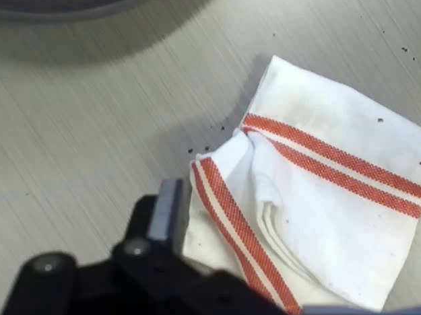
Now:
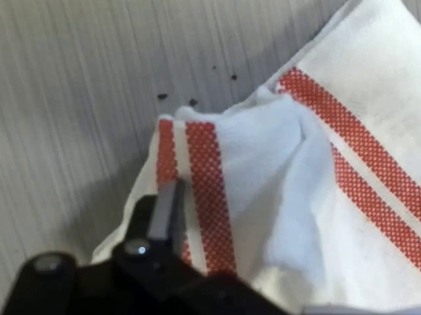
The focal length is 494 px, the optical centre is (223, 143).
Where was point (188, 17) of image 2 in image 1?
[189, 107]
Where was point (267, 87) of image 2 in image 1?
[238, 127]
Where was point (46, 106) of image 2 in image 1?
[136, 176]
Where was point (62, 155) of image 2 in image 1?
hidden
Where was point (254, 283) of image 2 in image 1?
[251, 216]
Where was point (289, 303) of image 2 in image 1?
[270, 220]
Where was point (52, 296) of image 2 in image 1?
on the gripper
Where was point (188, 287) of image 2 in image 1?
on the gripper
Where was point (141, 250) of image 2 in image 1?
on the gripper
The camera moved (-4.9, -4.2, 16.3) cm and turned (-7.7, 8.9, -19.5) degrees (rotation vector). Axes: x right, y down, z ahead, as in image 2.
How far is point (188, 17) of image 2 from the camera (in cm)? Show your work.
Match in image 1: (189, 107)
Lens distortion: small
Without the rotation = (189, 107) rotated by (7.7, -8.9, 19.5) degrees = (137, 16)
Parallax in x = 137 - 188 = -51 px
Pixels from centre = 137 - 223 = -86 px
Depth = (focal length × move right - pixels from centre × move ahead) / parallax = (494 × (-4.9) - (-86) × 16.3) / (-51) = (-2420.6 - (-1401.8)) / (-51) = -1018.8 / (-51) = 20.0 cm
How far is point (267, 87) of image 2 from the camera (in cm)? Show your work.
Match in image 1: (238, 127)
Lens distortion: small
Without the rotation = (238, 127) rotated by (7.7, -8.9, 19.5) degrees = (178, 54)
Parallax in x = 178 - 267 = -89 px
Pixels from centre = 178 - 223 = -45 px
Depth = (focal length × move right - pixels from centre × move ahead) / parallax = (494 × (-4.9) - (-45) × 16.3) / (-89) = (-2420.6 - (-733.5)) / (-89) = -1687.1 / (-89) = 19.0 cm
